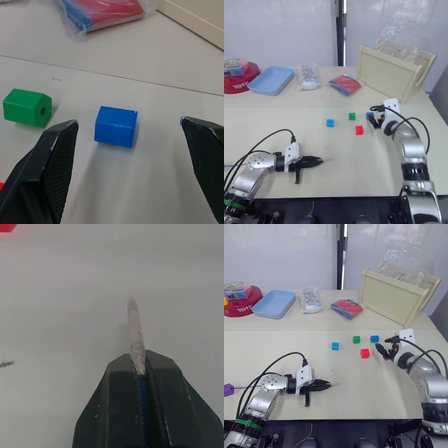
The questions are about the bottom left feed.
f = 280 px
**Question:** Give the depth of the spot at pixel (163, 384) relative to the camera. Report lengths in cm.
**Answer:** around 7 centimetres

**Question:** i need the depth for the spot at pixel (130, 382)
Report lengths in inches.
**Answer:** around 3 inches

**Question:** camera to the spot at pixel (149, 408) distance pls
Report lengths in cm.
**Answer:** around 7 centimetres

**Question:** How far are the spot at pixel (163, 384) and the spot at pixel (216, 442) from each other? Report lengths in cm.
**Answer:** around 2 centimetres

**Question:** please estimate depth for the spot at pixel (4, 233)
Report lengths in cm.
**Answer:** around 22 centimetres

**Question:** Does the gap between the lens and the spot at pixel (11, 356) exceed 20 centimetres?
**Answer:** no

